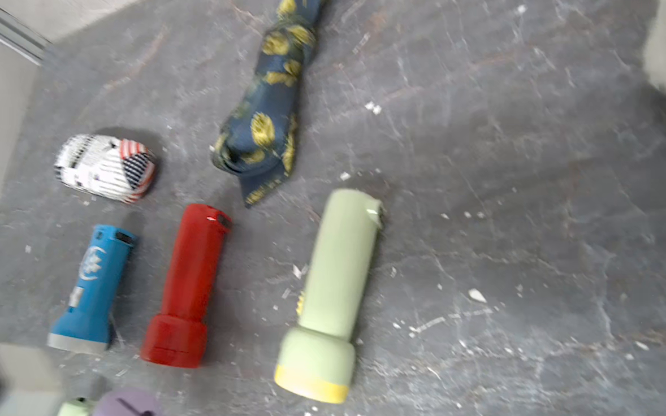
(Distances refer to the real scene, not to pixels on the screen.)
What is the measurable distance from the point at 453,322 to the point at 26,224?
22.41 inches

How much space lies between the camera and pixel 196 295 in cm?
28.7

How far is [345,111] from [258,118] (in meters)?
0.067

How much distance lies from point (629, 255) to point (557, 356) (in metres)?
0.058

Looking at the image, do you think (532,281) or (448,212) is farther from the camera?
(448,212)

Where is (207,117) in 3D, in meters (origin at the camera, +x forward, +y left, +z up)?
(0.383, 0.125, 0.081)

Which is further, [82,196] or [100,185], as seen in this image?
[82,196]

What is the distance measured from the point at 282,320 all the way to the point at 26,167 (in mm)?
521

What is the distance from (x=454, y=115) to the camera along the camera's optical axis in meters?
0.259

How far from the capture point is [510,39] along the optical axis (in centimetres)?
25.7

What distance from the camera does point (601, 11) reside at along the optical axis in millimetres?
236

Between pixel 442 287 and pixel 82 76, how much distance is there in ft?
1.878

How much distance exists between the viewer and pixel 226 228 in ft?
1.031

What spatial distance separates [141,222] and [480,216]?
323mm

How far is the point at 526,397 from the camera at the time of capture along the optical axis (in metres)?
0.189

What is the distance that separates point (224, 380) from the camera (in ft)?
0.912

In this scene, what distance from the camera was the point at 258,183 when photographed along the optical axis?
31.4 centimetres

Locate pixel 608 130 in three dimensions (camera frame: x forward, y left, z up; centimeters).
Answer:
(21.3, -14.8, 3.8)

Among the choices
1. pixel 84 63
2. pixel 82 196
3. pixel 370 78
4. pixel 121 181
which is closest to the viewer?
pixel 370 78

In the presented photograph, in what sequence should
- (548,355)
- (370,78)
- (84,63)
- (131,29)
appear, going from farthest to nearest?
(84,63)
(131,29)
(370,78)
(548,355)

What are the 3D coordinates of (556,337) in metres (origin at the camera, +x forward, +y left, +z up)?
(0.193, -0.114, -0.062)

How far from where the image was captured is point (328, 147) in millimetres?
300
